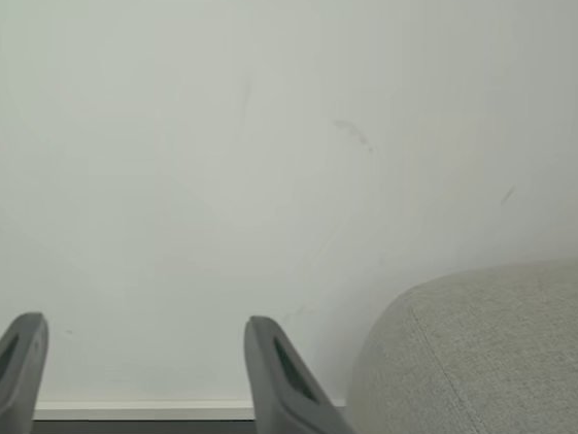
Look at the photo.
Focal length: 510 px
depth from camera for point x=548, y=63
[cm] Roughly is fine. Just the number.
56
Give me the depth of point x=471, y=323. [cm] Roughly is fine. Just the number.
41
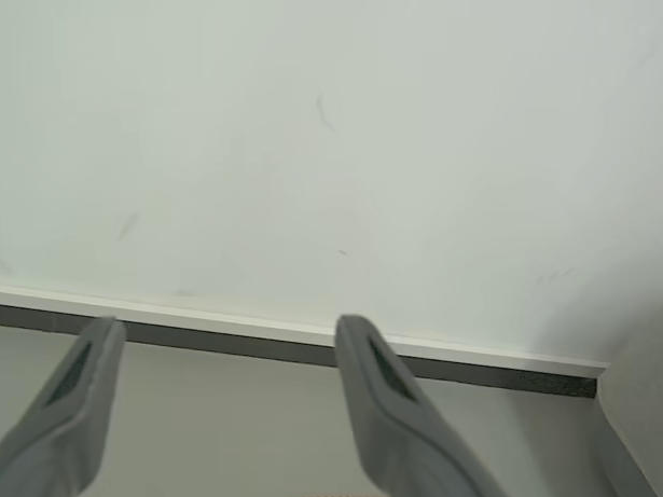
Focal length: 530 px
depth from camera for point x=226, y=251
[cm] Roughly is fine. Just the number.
68
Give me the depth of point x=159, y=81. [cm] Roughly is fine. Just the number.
55
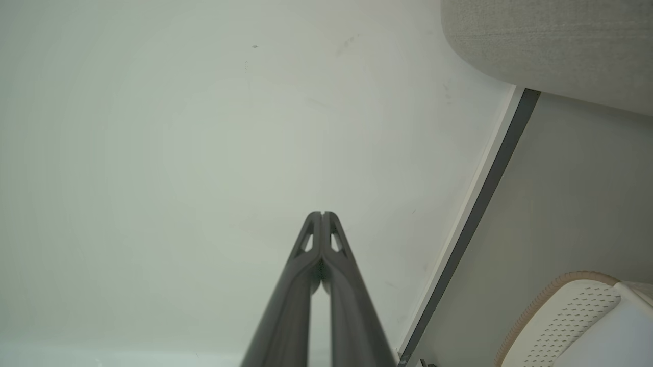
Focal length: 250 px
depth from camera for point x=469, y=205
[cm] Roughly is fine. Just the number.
64
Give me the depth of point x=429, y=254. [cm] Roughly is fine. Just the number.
73
